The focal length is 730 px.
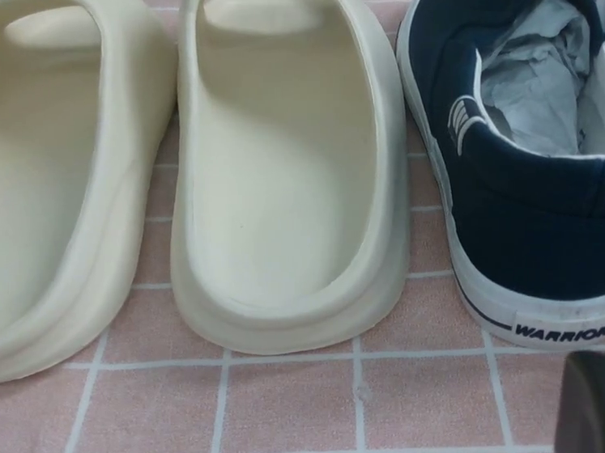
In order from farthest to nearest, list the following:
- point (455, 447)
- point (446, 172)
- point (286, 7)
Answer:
point (286, 7) → point (446, 172) → point (455, 447)

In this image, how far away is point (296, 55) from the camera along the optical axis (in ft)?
1.329

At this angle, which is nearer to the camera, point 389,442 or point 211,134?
point 389,442

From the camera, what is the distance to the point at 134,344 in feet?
0.935

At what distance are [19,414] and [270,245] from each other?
0.360 ft

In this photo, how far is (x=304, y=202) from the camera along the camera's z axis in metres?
0.310

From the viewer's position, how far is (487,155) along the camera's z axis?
9.68 inches

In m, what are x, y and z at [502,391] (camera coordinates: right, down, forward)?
(0.070, 0.058, 0.256)

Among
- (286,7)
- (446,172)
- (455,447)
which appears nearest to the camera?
(455,447)

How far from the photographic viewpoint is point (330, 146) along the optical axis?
0.339 m

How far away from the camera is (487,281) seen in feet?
0.854

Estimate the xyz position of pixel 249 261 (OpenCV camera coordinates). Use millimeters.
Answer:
(-21, 14, 285)

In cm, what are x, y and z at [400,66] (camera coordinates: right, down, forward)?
(5.2, -8.5, 38.8)

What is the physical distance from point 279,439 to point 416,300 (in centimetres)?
7.9

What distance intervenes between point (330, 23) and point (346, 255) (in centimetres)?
18.8

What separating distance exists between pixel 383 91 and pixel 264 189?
68 millimetres

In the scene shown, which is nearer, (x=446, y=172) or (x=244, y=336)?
(x=244, y=336)

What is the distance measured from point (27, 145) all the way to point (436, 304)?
0.207m

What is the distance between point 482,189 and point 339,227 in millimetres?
66

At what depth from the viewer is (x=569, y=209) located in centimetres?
23.2

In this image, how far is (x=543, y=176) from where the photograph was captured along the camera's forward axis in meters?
0.231

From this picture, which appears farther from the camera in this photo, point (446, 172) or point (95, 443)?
point (446, 172)

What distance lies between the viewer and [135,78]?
13.57 inches
